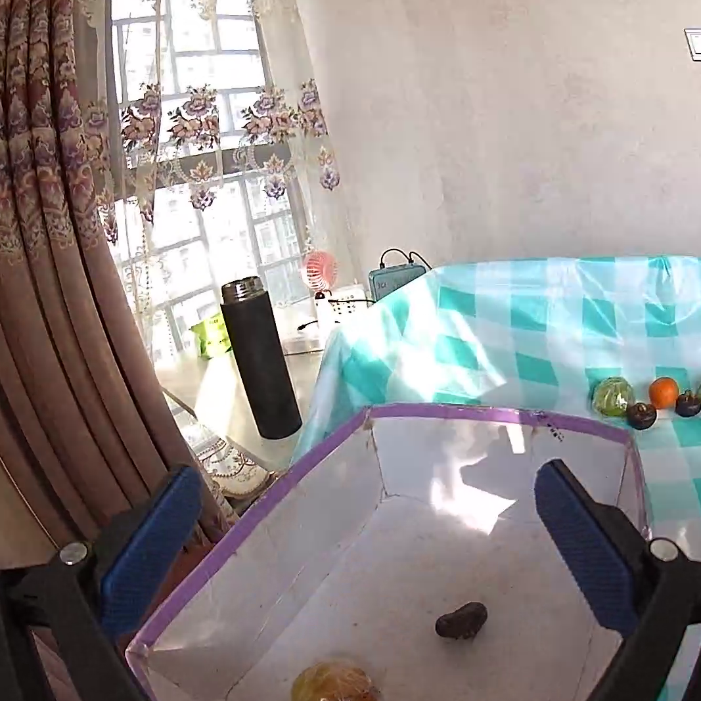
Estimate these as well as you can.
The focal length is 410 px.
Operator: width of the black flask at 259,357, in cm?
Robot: 6.3 cm.
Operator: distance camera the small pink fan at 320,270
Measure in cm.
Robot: 87.4 cm.
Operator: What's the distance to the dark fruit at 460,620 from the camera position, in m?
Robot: 0.242 m.
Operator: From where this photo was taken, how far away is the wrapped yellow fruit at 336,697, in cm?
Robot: 19.6 cm.
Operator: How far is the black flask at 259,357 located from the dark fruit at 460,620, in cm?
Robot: 38.2 cm.
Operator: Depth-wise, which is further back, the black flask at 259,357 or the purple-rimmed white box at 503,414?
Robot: The black flask.
